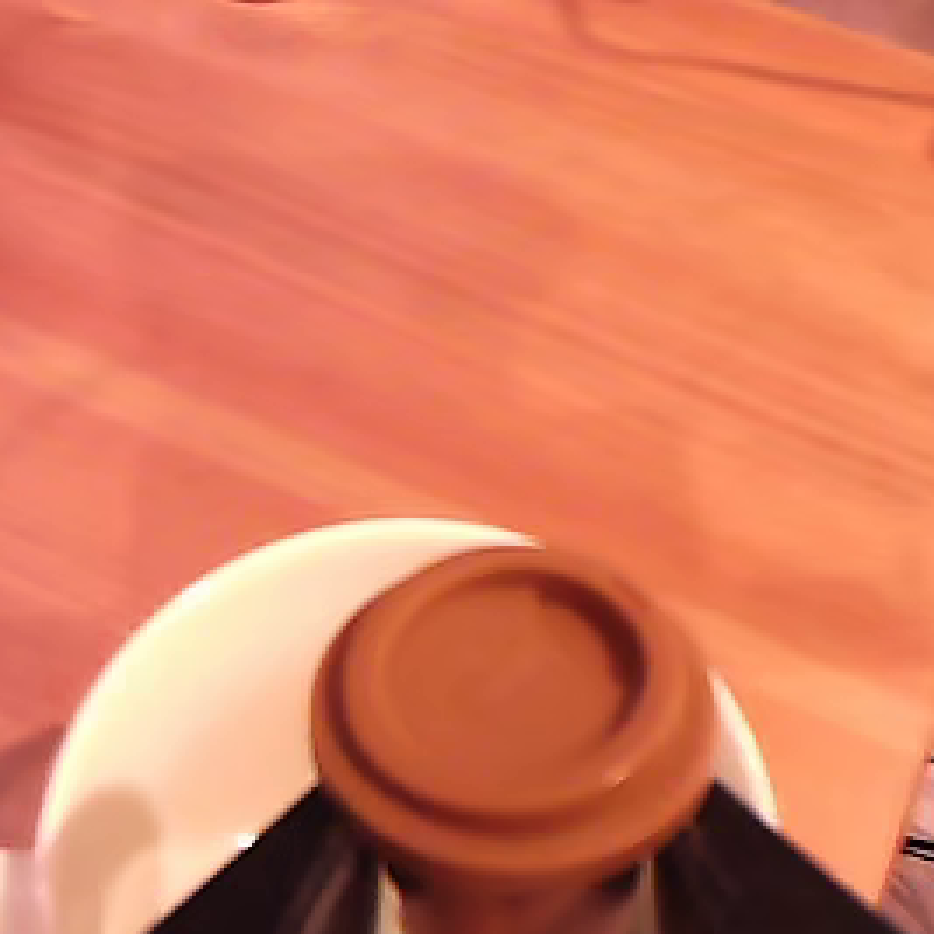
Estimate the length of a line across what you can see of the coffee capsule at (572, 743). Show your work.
True span ~ 2.6 cm
Edge pixels: (379, 850), (704, 672)
Span in pixels = sqrt((704 - 379)**2 + (850 - 672)**2) = 371 px
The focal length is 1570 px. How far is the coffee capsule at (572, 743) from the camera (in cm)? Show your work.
Distance = focal length * true span / span in pixels = 1570 * 2.6 / 371 = 11.0 cm
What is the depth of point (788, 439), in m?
0.309
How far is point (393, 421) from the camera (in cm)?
30.7
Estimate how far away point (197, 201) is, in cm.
33.9
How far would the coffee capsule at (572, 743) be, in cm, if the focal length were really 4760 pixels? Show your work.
Distance = focal length * true span / span in pixels = 4760 * 2.6 / 371 = 33.4 cm
